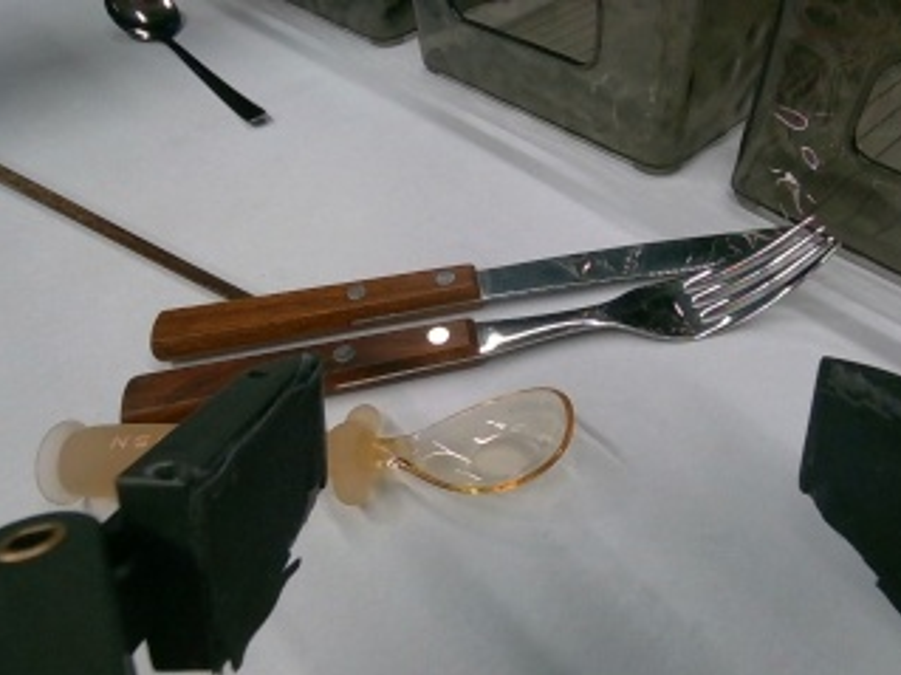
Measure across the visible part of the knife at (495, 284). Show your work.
Actual span ≈ 18.6 cm
Endpoints: (149, 338), (761, 244)
Span in the image = √((761 - 149)² + (338 - 244)²) = 619 px
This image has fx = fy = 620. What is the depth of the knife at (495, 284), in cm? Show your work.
Depth = focal length · actual span / span in the image = 620 · 18.6 / 619 = 18.6 cm
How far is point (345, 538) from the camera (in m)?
0.145
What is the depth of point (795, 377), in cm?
16.4
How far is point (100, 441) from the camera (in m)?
0.146
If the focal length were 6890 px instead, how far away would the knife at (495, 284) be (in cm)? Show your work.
Depth = focal length · actual span / span in the image = 6890 · 18.6 / 619 = 207.0 cm
